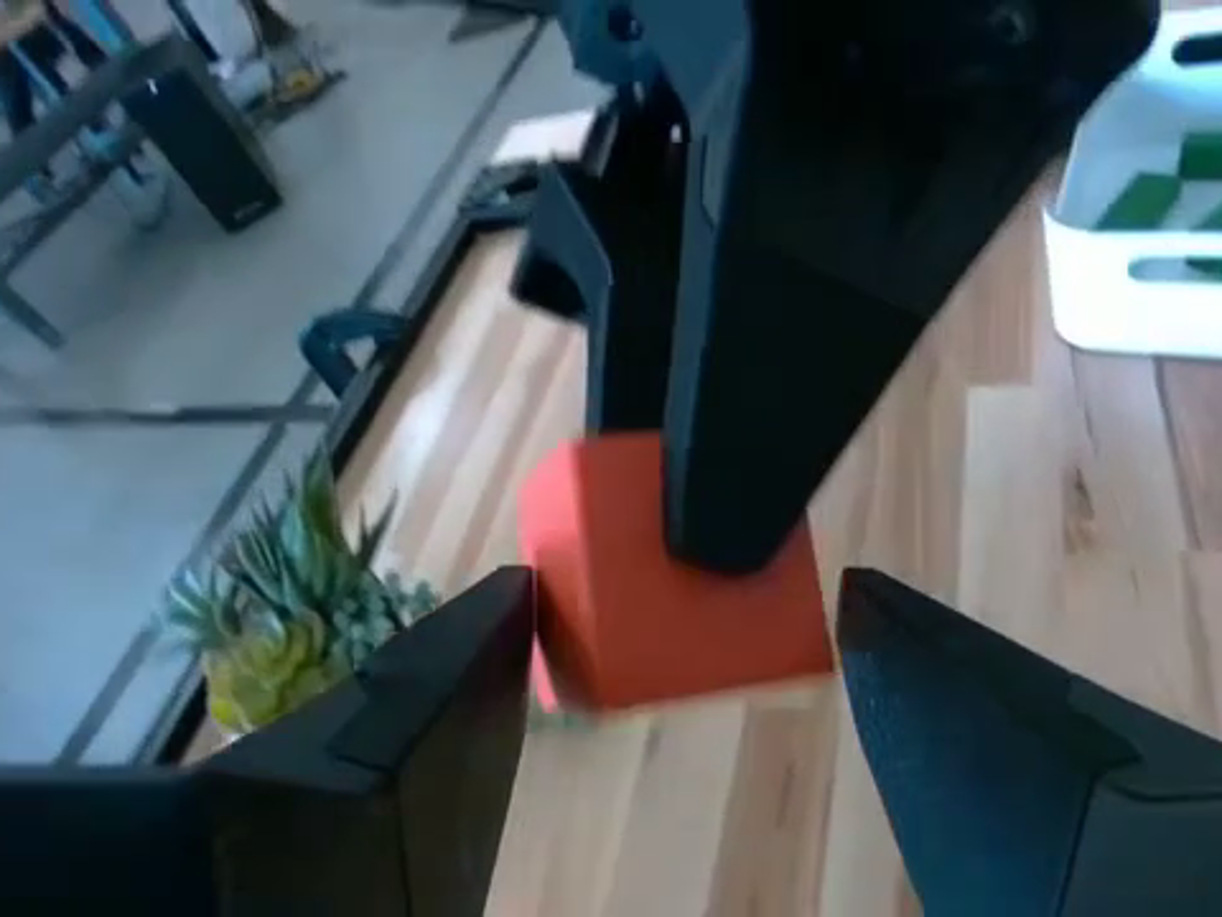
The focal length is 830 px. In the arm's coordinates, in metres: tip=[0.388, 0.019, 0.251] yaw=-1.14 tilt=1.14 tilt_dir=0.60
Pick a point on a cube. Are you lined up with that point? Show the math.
Cube: pixel (655, 612)
Spot straight below the gripper: (699, 609)
Error right in the picture ≈ -0.002 m
Error up in the picture ≈ -0.008 m
Picture right, in the arm's axes = (cos(yaw), sin(yaw)) = (cos(-1.14), sin(-1.14)) = (0.418, -0.909)
Picture up, in the arm's axes = (-sin(yaw), cos(yaw)) = (0.909, 0.418)
Move = error right * picture right + error up * picture up = -0.002 * (0.418, -0.909) + (-0.008) * (0.909, 0.418) = (-0.008, -0.002) m
Goal = tip + move = (0.388, 0.019) + (-0.008, -0.002) = (0.380, 0.017) m
Distance to move = sqrt((-0.008)^2 + (-0.002)^2) = 0.008 m
Lined up (within 0.02 m)? 0.008 < 0.02, so yes
